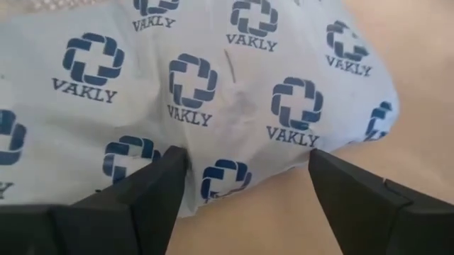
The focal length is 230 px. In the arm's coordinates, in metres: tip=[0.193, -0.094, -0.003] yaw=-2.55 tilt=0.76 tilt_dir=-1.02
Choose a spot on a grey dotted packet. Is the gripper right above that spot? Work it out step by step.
Grey dotted packet: pixel (205, 92)
Going straight down, the gripper lands at: (248, 166)
Gap right in the picture ≈ -0.020 m
Gap up in the picture ≈ 0.031 m
Picture right, in the arm's axes = (cos(yaw), sin(yaw)) = (cos(-2.55), sin(-2.55)) = (-0.830, -0.558)
Picture up, in the arm's axes = (-sin(yaw), cos(yaw)) = (0.558, -0.830)
Move = gap right · picture right + gap up · picture up = -0.020 · (-0.830, -0.558) + 0.031 · (0.558, -0.830) = (0.034, -0.015) m
Target = tip + move = (0.193, -0.094) + (0.034, -0.015) = (0.227, -0.109) m
Length of the move = √(0.034² + (-0.015)²) = 0.037 m
Lined up (within 0.02 m)? 0.037 ≥ 0.02, so no
